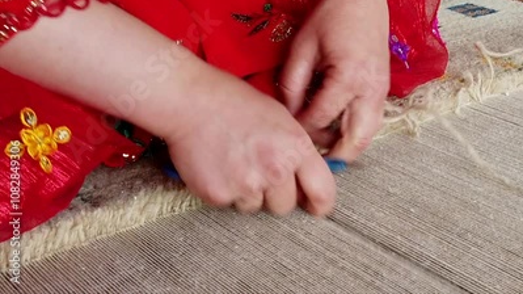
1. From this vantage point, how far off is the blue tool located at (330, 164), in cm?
89.5 cm
